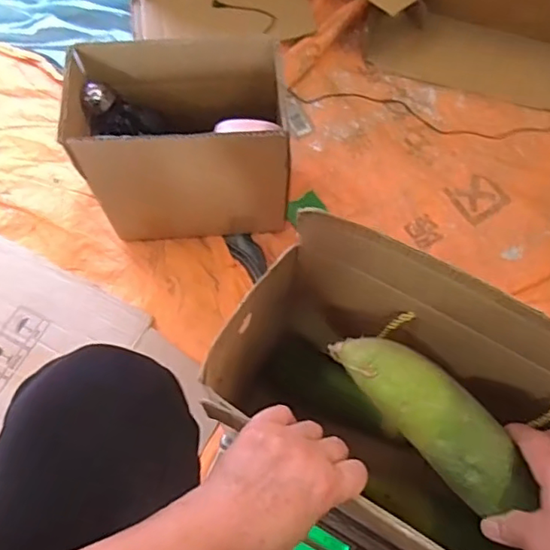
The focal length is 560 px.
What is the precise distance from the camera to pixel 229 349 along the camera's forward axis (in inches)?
18.21

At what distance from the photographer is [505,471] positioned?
395 millimetres

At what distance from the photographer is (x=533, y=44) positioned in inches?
42.94

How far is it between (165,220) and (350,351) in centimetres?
46.5

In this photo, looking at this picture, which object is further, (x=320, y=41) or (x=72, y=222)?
(x=320, y=41)

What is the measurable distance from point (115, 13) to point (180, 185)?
1.800 ft

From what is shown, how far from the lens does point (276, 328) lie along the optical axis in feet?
1.885

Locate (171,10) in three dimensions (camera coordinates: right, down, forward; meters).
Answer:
(-0.203, -0.517, 1.094)

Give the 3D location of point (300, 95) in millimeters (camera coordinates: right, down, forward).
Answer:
(45, -313, 982)

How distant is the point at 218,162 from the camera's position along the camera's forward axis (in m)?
0.685

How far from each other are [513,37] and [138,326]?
91.3cm

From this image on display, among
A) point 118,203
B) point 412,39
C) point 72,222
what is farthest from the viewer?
point 412,39

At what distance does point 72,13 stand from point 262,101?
540 mm

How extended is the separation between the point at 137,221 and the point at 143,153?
0.579 feet

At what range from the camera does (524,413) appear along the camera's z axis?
0.499 m

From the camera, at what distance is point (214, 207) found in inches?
31.34

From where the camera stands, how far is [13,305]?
0.831 meters

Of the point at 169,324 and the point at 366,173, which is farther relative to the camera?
the point at 366,173

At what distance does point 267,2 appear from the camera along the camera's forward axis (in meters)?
1.080

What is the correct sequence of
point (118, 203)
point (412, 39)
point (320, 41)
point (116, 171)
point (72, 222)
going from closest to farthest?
1. point (116, 171)
2. point (118, 203)
3. point (72, 222)
4. point (320, 41)
5. point (412, 39)

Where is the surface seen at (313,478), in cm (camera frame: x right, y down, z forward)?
(2.5, 13.1, 36.4)

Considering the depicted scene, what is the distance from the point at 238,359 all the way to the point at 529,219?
605mm
